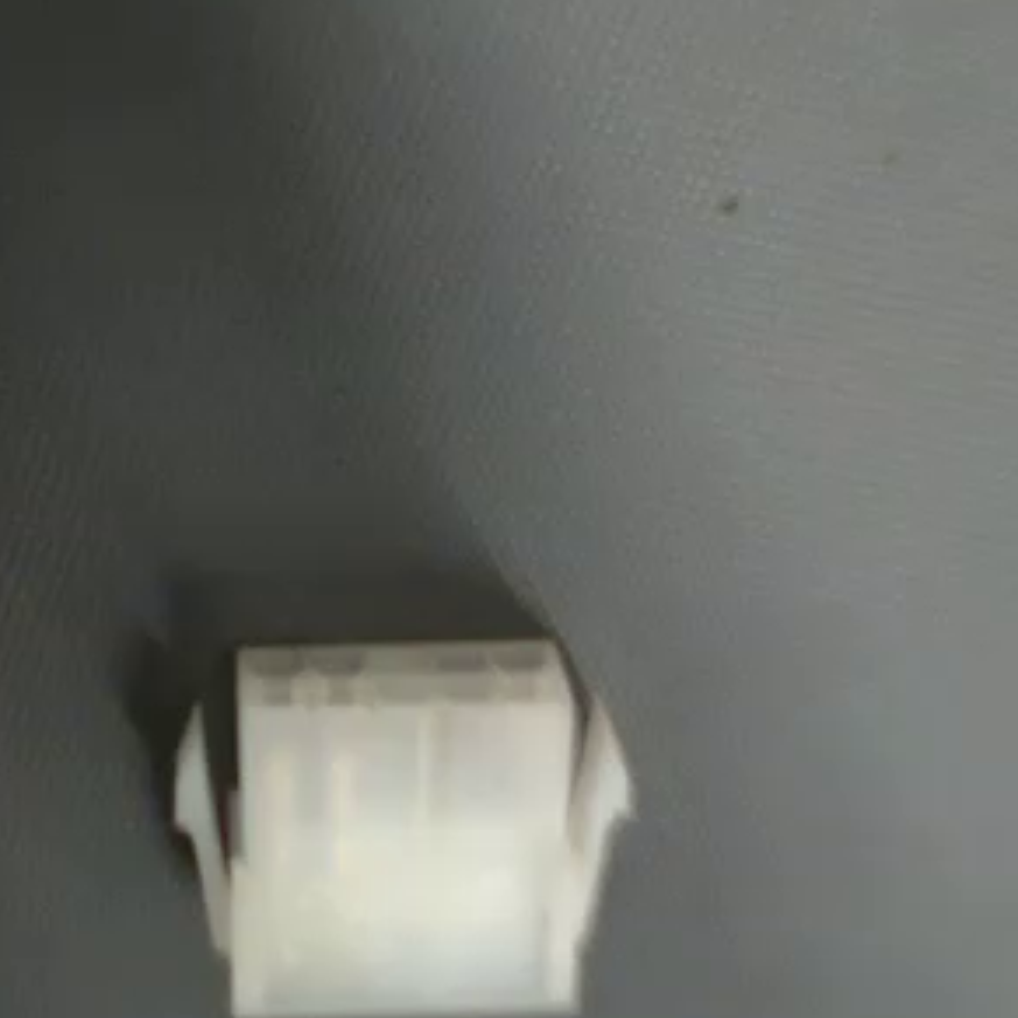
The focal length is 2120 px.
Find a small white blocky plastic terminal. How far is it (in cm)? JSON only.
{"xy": [404, 865], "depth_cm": 15.2}
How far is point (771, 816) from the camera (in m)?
0.17
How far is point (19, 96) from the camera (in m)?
0.14
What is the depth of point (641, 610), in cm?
15.6
